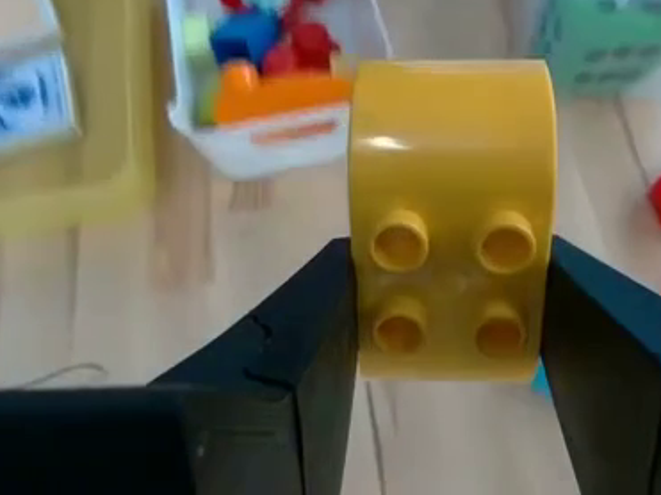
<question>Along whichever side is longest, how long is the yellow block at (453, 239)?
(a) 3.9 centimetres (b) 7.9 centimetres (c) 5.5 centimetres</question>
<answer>(c) 5.5 centimetres</answer>
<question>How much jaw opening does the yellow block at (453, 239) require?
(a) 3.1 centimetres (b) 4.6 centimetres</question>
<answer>(a) 3.1 centimetres</answer>
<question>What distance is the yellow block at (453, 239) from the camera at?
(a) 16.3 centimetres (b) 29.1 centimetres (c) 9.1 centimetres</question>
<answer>(c) 9.1 centimetres</answer>
